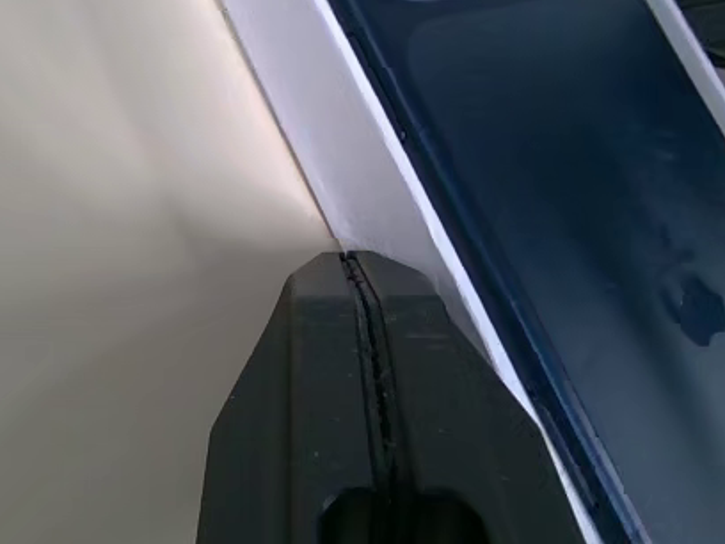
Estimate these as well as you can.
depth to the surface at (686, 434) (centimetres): 9.9
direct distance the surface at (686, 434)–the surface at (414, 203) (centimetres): 4.8
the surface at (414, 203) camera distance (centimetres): 9.2
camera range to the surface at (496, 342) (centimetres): 9.2
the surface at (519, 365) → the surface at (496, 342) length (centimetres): 0.4
